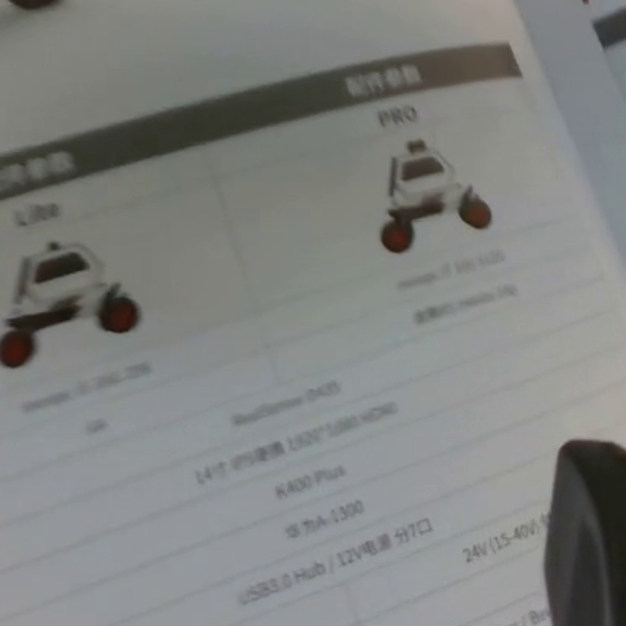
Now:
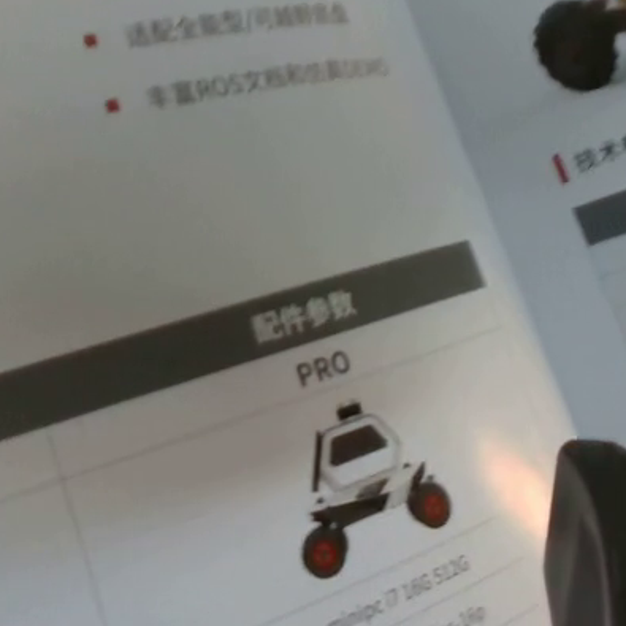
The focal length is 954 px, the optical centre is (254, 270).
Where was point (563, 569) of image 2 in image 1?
on the gripper
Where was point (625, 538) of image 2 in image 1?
on the gripper
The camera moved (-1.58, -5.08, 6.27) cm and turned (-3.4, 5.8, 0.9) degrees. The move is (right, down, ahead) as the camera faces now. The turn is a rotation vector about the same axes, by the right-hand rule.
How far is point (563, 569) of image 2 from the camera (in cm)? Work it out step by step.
Same point in image 1: it moves with the camera, so can't triangulate
Estimated depth ~ 10.7 cm
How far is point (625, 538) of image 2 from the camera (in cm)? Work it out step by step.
Same point in image 1: it moves with the camera, so can't triangulate
Estimated depth ~ 8.6 cm
